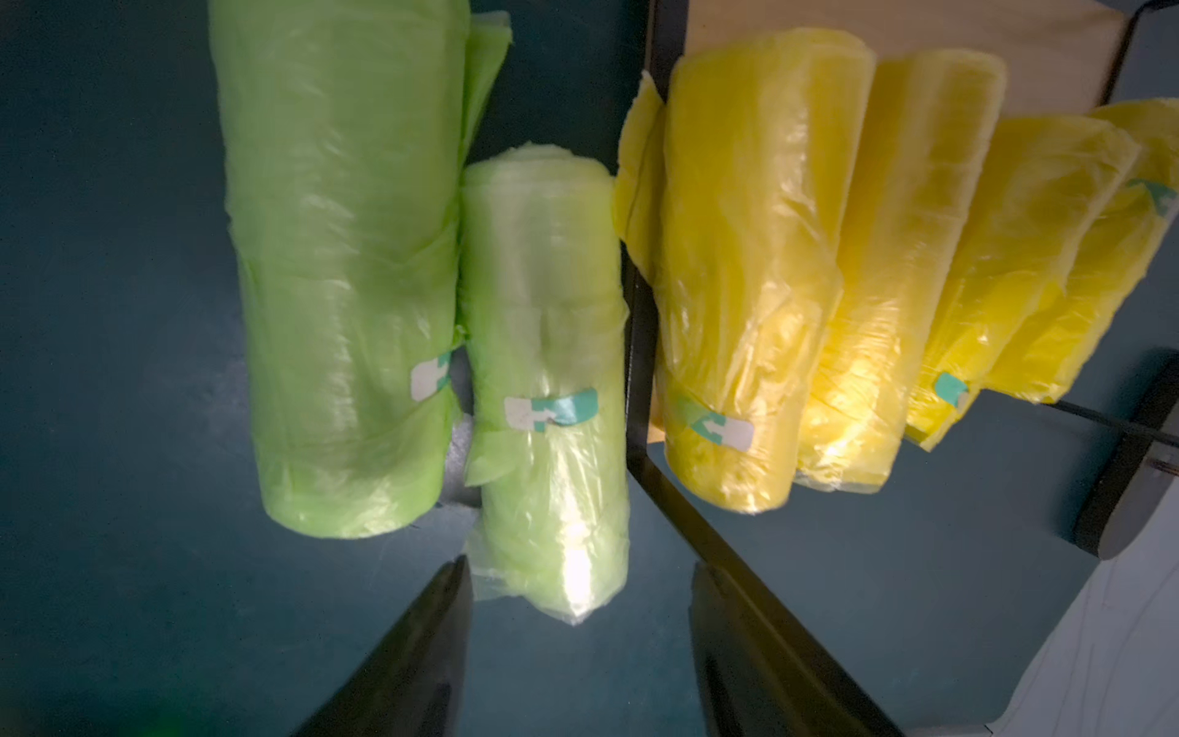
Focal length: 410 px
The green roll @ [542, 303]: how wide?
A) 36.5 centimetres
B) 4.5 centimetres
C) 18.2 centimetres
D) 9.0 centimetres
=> B
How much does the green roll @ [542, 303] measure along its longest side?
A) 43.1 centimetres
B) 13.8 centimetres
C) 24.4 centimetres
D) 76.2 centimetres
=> B
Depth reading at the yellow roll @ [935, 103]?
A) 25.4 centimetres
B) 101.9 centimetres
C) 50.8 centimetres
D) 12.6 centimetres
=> D
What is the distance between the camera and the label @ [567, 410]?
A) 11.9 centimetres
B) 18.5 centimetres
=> A
